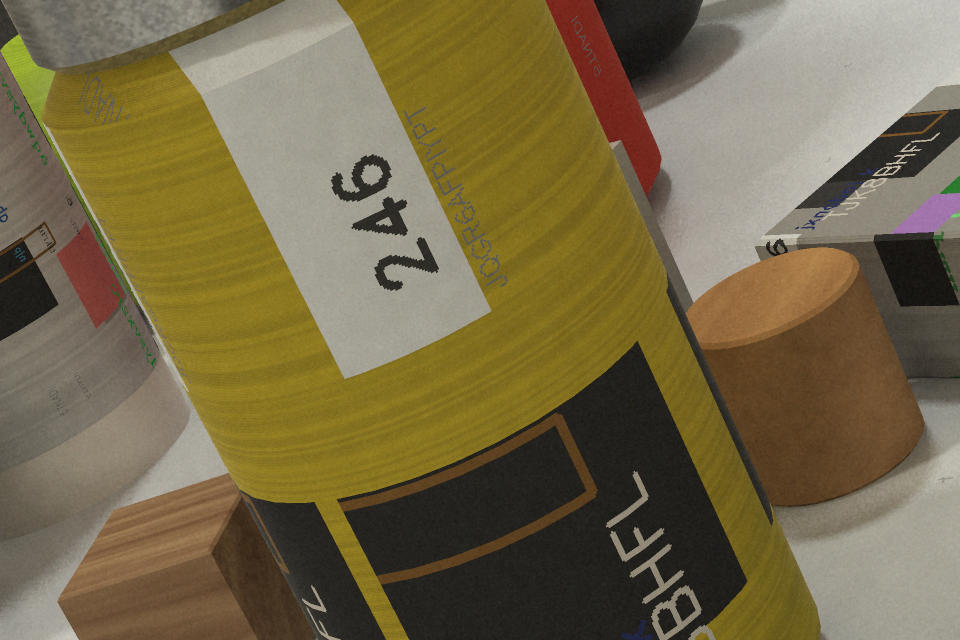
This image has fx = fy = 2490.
| camera depth of the spot at (x=697, y=420) | 317 millimeters |
| sensor-to-cylinder at (x=808, y=375) distance | 374 millimeters |
| the spot at (x=716, y=269) depth value | 488 millimeters |
| range the cylinder at (x=808, y=375) to the spot at (x=675, y=446) | 67 millimeters |
| distance between the spot at (x=716, y=269) and the spot at (x=519, y=11) | 196 millimeters |
| extra depth of the spot at (x=942, y=282) over the spot at (x=519, y=11) | 91 millimeters |
| the spot at (x=297, y=310) depth estimate | 293 millimeters |
| farther target (the spot at (x=675, y=446), the spot at (x=891, y=217)) | The spot at (x=891, y=217) |
